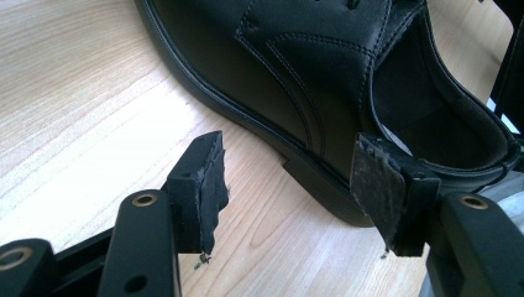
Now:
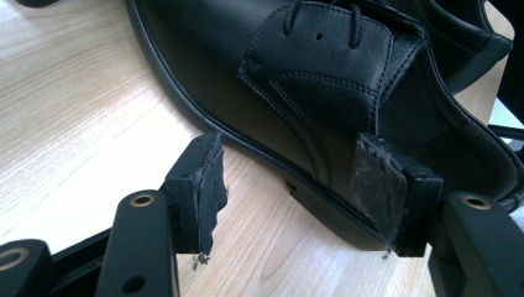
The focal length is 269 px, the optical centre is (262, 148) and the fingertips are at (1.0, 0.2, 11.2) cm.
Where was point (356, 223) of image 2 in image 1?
[347, 195]
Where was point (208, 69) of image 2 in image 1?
[205, 32]
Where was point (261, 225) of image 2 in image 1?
[252, 195]
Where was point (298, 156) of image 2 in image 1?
[292, 123]
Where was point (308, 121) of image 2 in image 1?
[303, 83]
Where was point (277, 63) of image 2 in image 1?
[274, 24]
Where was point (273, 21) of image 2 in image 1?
out of view
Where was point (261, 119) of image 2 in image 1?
[257, 83]
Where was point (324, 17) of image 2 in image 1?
out of view
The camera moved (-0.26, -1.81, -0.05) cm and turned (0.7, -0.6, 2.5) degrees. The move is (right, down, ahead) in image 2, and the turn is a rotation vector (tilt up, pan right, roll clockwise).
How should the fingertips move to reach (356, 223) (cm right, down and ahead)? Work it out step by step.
Match in image 1: (347, 195)
Lens distortion: small
With the camera's turn undone = (347, 195) rotated by (-0.7, 0.6, -2.5) degrees = (352, 195)
Shift in y = 195 - 223 = -28 px
Pixels from centre = 195 - 148 = 47 px
Depth = (focal length * move down - pixels from centre * move ahead) / shift = (269 * (-1.81) - 47 * (-0.05)) / (-28) = (-486.89 - (-2.35)) / (-28) = -484.54 / (-28) = 17.3 cm
Right of the camera = (x - centre x) * depth / focal length = (356 - 262) * 17.3 / 269 = 6.0 cm
Down from the camera = (y - centre y) * depth / focal length = (223 - 148) * 17.3 / 269 = 4.8 cm
Offset = (right, down, depth) - fingertips = (6.0, 4.8, 17.3) - (1.0, 0.2, 11.2) = (5.0, 4.6, 6.1) cm
Between the fingers? no
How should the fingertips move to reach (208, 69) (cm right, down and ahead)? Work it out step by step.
Match in image 1: (205, 32)
Lens distortion: small
With the camera's turn undone = (205, 32) rotated by (-0.7, 0.6, -2.5) degrees = (203, 39)
Shift in y = 39 - 69 = -30 px
Pixels from centre = 39 - 148 = -109 px
Depth = (focal length * move down - pixels from centre * move ahead) / shift = (269 * (-1.81) - (-109) * (-0.05)) / (-30) = (-486.89 - 5.45) / (-30) = -492.34 / (-30) = 16.4 cm
Right of the camera = (x - centre x) * depth / focal length = (208 - 262) * 16.4 / 269 = -3.3 cm
Down from the camera = (y - centre y) * depth / focal length = (69 - 148) * 16.4 / 269 = -4.8 cm
Offset = (right, down, depth) - fingertips = (-3.3, -4.8, 16.4) - (1.0, 0.2, 11.2) = (-4.3, -5.0, 5.2) cm
Between the fingers? no
